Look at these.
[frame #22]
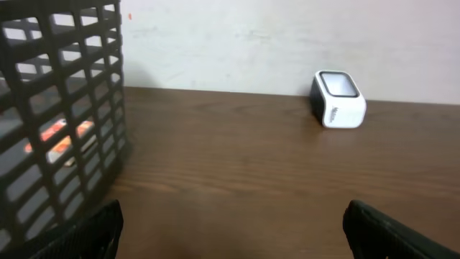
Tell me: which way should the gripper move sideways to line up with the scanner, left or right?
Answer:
right
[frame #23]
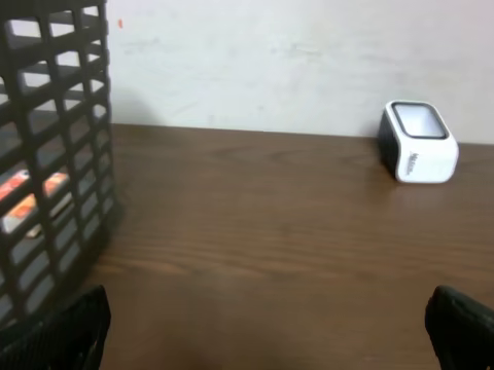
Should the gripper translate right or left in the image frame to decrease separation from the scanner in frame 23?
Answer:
right
